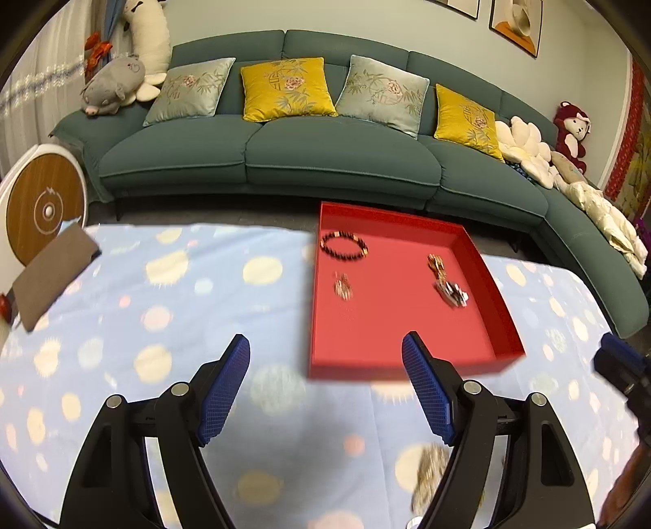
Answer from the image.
1. Which one is more in the foreground, the spot at pixel (335,241) or the spot at pixel (444,181)? Return JSON.
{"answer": "spot at pixel (335,241)"}
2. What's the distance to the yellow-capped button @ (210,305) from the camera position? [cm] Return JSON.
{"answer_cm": null}
3. Does this frame include the red tray? Return JSON.
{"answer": true}
4. At which pixel can you see a sofa, and how far away, in cm? Return JSON.
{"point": [334, 159], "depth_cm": 77.4}
